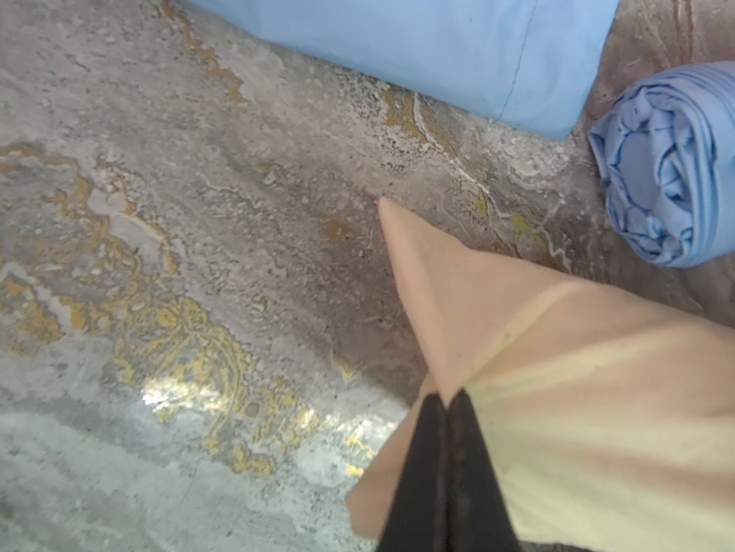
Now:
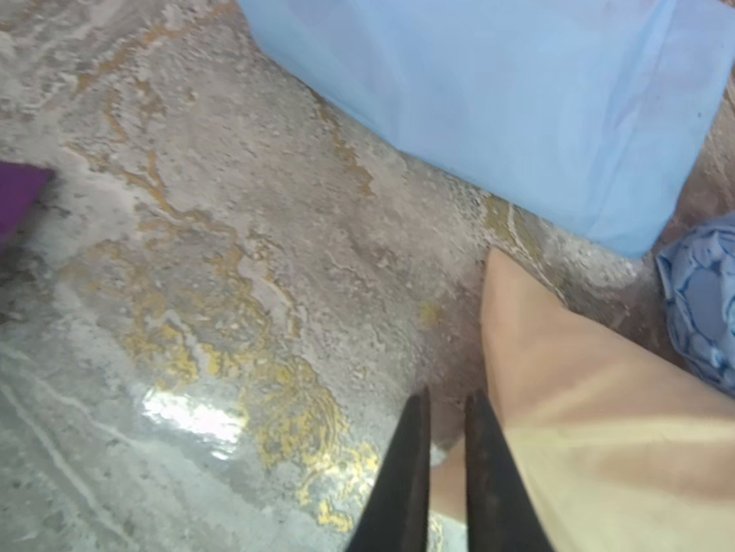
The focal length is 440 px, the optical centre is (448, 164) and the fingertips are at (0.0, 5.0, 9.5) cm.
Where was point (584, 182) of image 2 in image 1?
[490, 52]
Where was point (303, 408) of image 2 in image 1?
[197, 352]
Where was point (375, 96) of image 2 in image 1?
out of view
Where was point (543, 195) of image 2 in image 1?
[445, 73]
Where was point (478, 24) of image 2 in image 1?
out of view
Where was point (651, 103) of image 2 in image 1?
out of view
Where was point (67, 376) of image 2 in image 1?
out of view
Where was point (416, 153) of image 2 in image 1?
[292, 44]
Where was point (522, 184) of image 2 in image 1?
[419, 65]
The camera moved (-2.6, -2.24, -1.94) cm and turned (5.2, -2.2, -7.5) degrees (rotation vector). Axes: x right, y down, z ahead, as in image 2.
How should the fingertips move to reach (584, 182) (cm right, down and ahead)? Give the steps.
Same point in image 1: (490, 52)
Lens distortion: small, but non-square pixels can throw off triangulation
Depth: about 15.1 cm
Right of the camera = (x - centre x) * depth / focal length = (584 - 448) * 15.1 / 440 = 4.7 cm
Down from the camera = (y - centre y) * depth / focal length = (182 - 164) * 15.1 / 440 = 0.6 cm
From the fingertips = (right, down, depth) - fingertips = (4.7, 0.6, 15.1) - (0.0, 5.0, 9.5) = (4.7, -4.4, 5.6) cm
Is that point where the fingertips would close? no
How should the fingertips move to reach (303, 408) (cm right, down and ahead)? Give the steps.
Same point in image 1: (197, 352)
Lens distortion: small
With the camera's turn undone = (197, 352) rotated by (-5.2, 2.2, 7.5) degrees = (184, 362)
Disparity in x = 184 - 303 = -119 px
Pixels from centre = 184 - 448 = -264 px
Depth = (focal length * move right - pixels from centre * move ahead) / disparity = (440 * (-2.6) - (-264) * (-1.94)) / (-119) = (-1144 - 512.16) / (-119) = -1656.16 / (-119) = 13.9 cm
Right of the camera: about -4.6 cm
Down from the camera: about 7.2 cm
From the fingertips = (right, down, depth) - fingertips = (-4.6, 7.2, 13.9) - (0.0, 5.0, 9.5) = (-4.6, 2.2, 4.4) cm
Is that point where the fingertips would close? no
